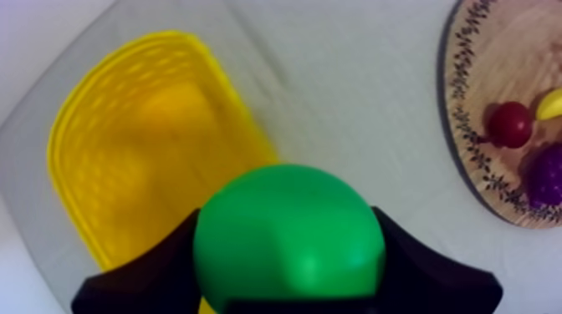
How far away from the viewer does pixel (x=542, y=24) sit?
28.0 cm

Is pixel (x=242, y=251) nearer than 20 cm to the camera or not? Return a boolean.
true

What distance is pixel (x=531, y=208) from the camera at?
29.3 cm

